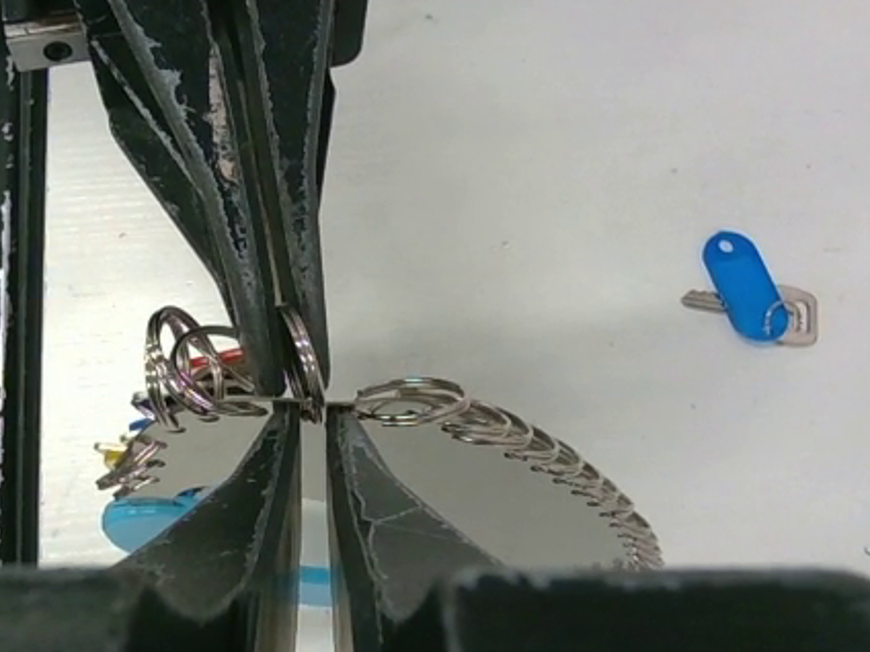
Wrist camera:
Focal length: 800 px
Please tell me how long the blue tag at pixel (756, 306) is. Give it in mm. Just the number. 49
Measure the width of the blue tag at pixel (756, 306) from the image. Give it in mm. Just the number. 21
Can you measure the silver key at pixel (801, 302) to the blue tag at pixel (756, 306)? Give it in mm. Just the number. 21
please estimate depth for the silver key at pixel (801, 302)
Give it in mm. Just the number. 319
